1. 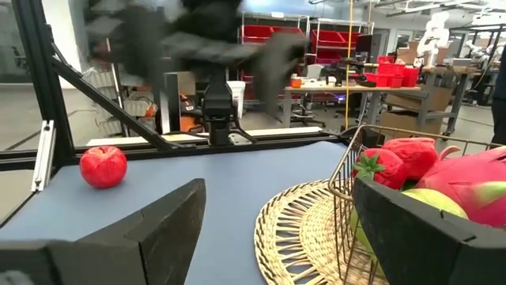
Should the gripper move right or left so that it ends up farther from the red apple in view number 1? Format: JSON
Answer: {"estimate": "right"}
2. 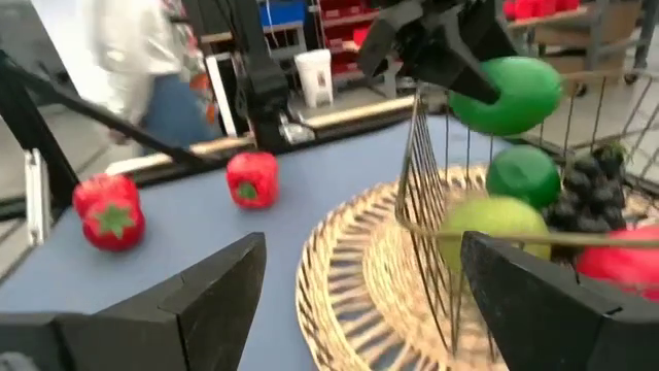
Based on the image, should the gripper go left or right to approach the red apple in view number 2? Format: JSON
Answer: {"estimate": "right"}
